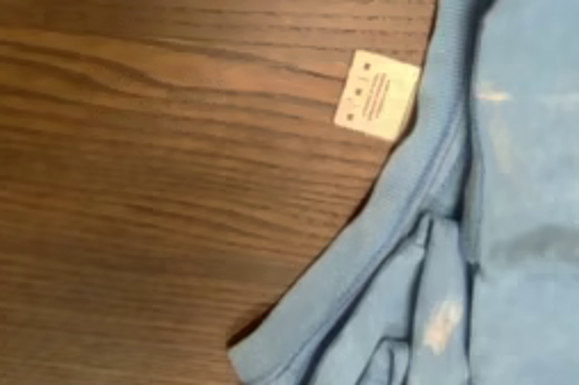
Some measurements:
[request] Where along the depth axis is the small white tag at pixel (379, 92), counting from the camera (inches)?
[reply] approx. 9.9 inches
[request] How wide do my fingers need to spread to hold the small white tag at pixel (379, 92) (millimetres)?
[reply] approx. 24 millimetres
